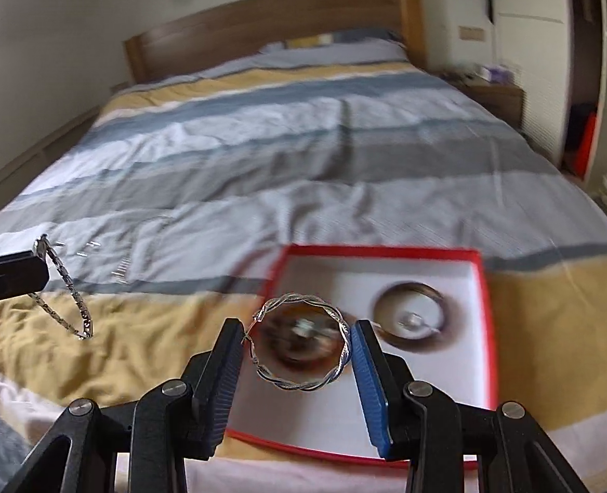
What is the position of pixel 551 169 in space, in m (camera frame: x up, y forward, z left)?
(0.136, 0.432, -0.440)

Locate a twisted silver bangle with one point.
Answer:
(302, 342)

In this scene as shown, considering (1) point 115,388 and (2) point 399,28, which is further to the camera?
(2) point 399,28

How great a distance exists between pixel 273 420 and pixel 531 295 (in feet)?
0.896

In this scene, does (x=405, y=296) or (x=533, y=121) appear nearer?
(x=405, y=296)

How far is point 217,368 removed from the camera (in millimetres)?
88

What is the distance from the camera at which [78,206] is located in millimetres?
624

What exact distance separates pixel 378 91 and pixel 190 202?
72.8cm

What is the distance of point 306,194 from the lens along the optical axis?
0.458m

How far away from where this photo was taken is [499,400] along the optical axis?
200mm

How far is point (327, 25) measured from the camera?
148.4cm

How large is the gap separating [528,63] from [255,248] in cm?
171.0

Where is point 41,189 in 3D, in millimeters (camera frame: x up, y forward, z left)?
(200, 841, 925)

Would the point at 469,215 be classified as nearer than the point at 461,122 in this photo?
Yes

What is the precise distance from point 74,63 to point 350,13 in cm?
191.5

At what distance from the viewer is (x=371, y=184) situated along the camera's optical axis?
46.4 cm

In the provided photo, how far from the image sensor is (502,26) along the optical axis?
49.74 inches

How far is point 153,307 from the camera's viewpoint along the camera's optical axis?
348 millimetres
